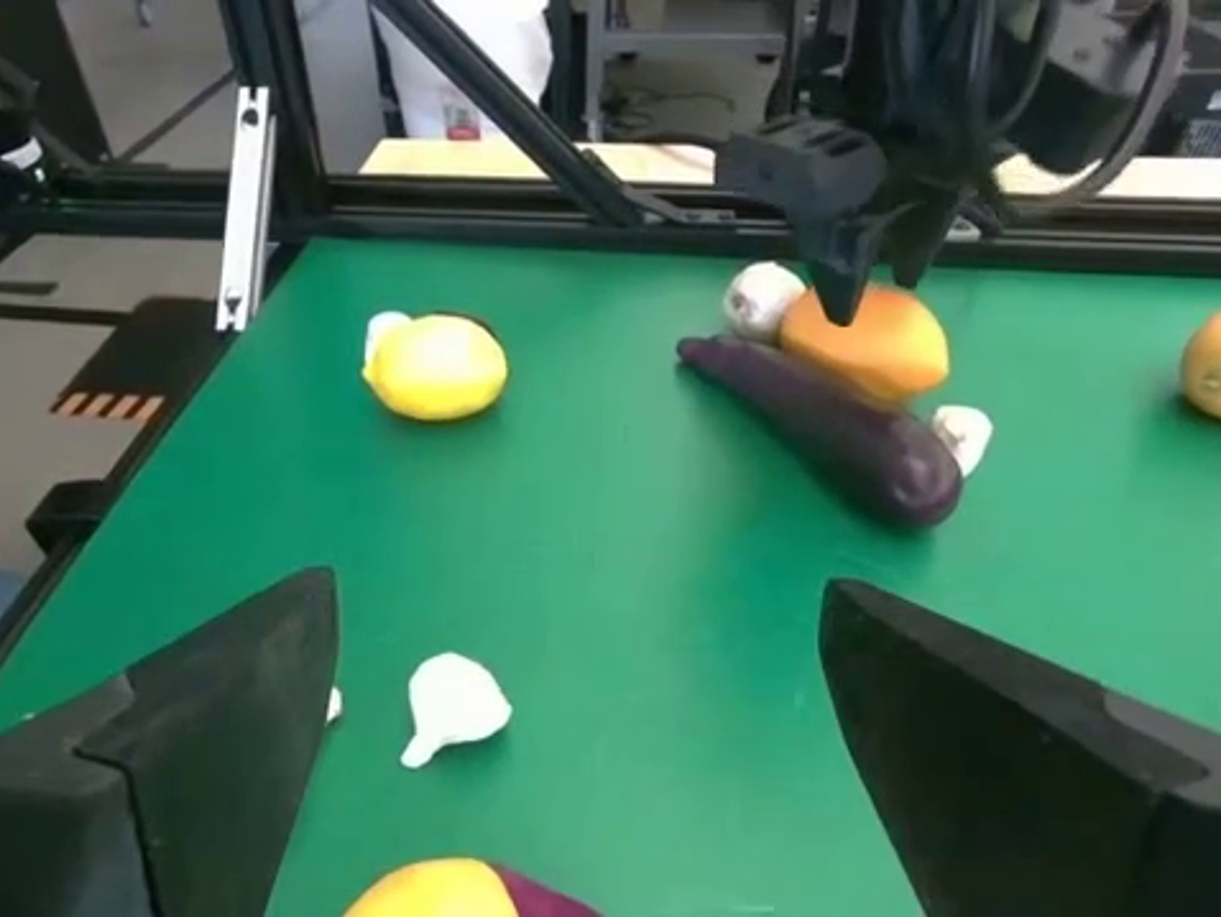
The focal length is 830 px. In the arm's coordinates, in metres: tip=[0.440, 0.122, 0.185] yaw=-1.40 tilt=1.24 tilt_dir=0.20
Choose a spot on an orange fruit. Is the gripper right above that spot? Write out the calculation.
Orange fruit: at (872, 346)
Spot straight below the gripper: below the picture
Error right in the picture: about 0.148 m
Error up in the picture: about 0.266 m
Picture right, in the arm's axes = (cos(yaw), sin(yaw)) = (cos(-1.40), sin(-1.40)) = (0.170, -0.985)
Picture up, in the arm's axes = (-sin(yaw), cos(yaw)) = (0.985, 0.170)
Move = error right * picture right + error up * picture up = 0.148 * (0.170, -0.985) + 0.266 * (0.985, 0.170) = (0.287, -0.101) m
Goal = tip + move = (0.440, 0.122) + (0.287, -0.101) = (0.727, 0.021) m
Length of the move = sqrt(0.287^2 + (-0.101)^2) = 0.304 m
Lined up (within 0.02 m)? 0.304 >= 0.02, so no
